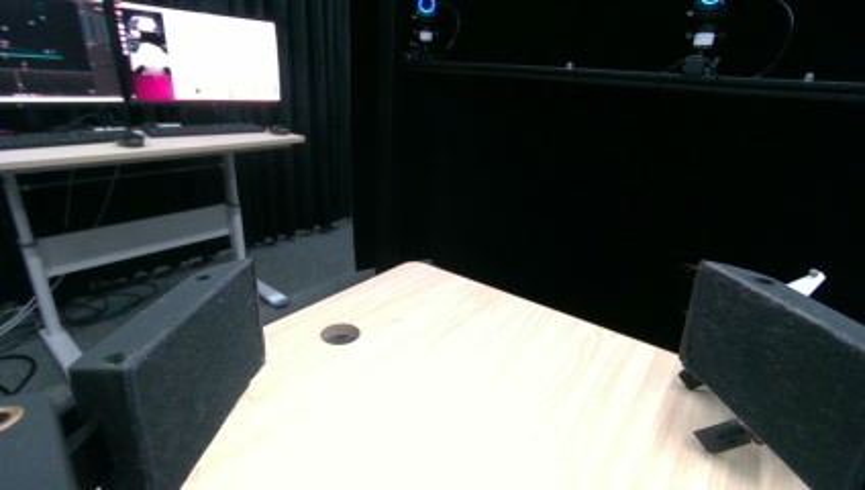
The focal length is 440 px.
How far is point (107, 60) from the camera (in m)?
1.59
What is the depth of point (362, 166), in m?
1.79
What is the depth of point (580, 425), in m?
0.44
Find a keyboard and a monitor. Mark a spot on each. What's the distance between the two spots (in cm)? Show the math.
Keyboard: at (52, 137), depth ≈ 140.1 cm
Monitor: at (198, 56), depth ≈ 179.2 cm
Difference across the image ≈ 50.2 cm
Depth difference = 179.2 - 140.1 = 39.1 cm
Straight-line distance = √(difference across the image² + depth difference²) = √(50.2² + 39.1²) = 63.6 cm
